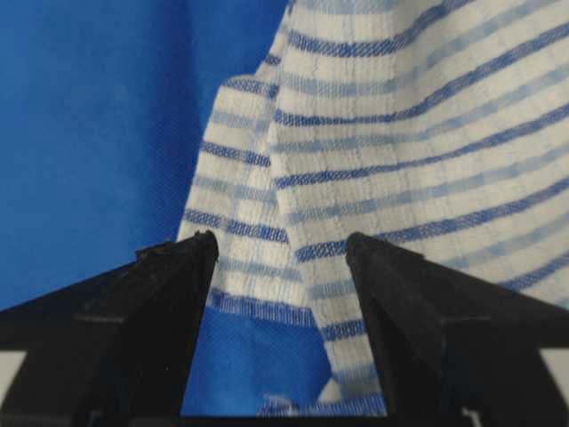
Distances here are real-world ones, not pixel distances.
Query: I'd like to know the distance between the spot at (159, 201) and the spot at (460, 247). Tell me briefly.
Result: approx 11.4 cm
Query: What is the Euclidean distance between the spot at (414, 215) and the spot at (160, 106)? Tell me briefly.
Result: Approximately 10.8 cm.
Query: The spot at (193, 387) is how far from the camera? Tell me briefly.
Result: 21.6 cm from the camera.
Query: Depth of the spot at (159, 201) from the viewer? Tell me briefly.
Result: Depth: 22.5 cm.
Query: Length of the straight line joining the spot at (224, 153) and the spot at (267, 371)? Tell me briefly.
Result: Roughly 8.3 cm.
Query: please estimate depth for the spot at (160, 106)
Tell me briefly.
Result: Maybe 23.1 cm.
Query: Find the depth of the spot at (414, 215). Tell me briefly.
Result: Roughly 20.8 cm from the viewpoint.
